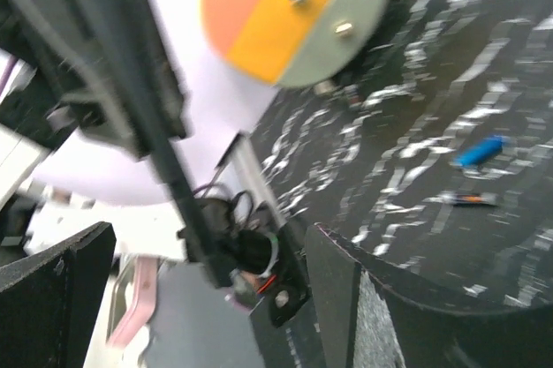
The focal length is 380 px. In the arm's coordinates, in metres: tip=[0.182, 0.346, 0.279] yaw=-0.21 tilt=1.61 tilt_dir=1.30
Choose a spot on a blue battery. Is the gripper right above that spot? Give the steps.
Blue battery: at (488, 149)
Spot straight below the gripper: (547, 356)
Offset right in the picture ≈ 0.047 m (measured in the arm's xy plane; from this camera angle, the point appears left of the landing spot)
Offset up in the picture ≈ 0.156 m
Picture right, in the arm's axes = (cos(yaw), sin(yaw)) = (cos(-0.21), sin(-0.21)) = (0.978, -0.208)
Picture up, in the arm's axes = (-sin(yaw), cos(yaw)) = (0.208, 0.978)
Move = offset right · picture right + offset up · picture up = 0.047 · (0.978, -0.208) + 0.156 · (0.208, 0.978) = (0.078, 0.143) m
New position = tip + move = (0.182, 0.346) + (0.078, 0.143) = (0.260, 0.489) m
Distance to move = √(0.078² + 0.143²) = 0.163 m
Lined up (within 0.02 m)? 0.163 ≥ 0.02, so no
